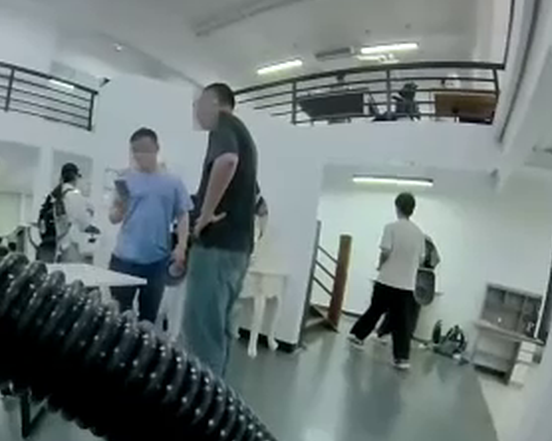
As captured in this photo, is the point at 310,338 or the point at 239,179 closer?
the point at 239,179

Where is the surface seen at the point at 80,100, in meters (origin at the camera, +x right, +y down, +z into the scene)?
(-3.222, -2.344, 4.635)

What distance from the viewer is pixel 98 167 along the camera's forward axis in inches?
169.45

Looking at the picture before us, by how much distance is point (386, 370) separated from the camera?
2817 mm

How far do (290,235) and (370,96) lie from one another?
286.6 centimetres

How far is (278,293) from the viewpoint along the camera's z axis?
9.246ft

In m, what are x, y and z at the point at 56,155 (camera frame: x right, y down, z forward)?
(-3.512, -1.307, 4.261)

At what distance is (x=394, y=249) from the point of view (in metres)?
3.338

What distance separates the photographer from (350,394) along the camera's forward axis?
82.23 inches

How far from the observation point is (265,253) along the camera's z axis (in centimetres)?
305.4

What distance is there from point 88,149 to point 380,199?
16.202 ft

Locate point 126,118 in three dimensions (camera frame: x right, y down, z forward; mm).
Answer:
(-2129, -1657, 4239)

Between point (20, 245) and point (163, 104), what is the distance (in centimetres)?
281.0

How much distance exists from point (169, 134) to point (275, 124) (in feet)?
4.625

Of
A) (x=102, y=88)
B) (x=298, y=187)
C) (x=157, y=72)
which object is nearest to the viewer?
(x=298, y=187)

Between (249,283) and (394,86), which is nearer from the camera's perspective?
(249,283)

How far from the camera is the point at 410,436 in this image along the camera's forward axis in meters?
1.600

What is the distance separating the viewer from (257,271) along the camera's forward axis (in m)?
2.609

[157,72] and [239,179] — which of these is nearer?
[239,179]

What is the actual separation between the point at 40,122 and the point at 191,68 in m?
3.451

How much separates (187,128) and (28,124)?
2742mm

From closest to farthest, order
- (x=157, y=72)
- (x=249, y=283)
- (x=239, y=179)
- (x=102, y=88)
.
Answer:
(x=239, y=179)
(x=249, y=283)
(x=102, y=88)
(x=157, y=72)

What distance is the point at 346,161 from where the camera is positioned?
4.958m
